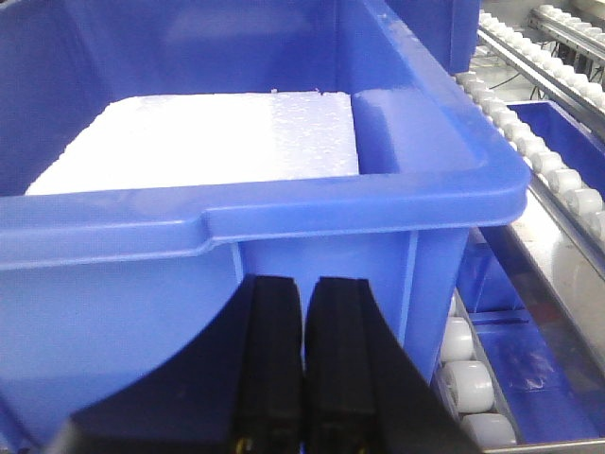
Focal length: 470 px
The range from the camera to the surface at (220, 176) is 0.357 m.
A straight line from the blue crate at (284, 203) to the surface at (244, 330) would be 0.075 m long.
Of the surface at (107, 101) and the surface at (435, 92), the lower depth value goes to the surface at (435, 92).
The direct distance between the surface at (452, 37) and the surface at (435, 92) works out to 0.422 m.
